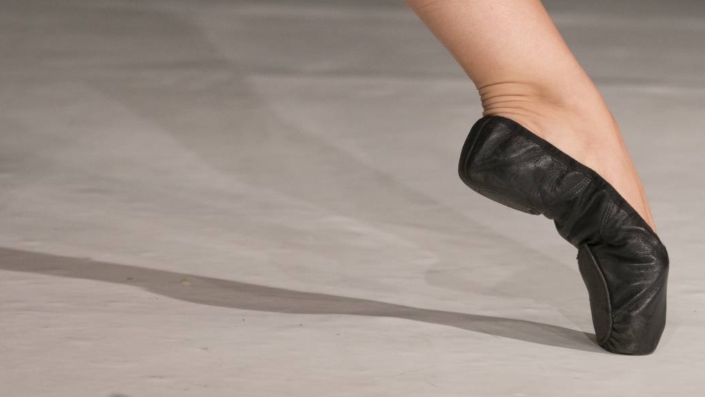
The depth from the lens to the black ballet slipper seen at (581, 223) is 138.0 centimeters.
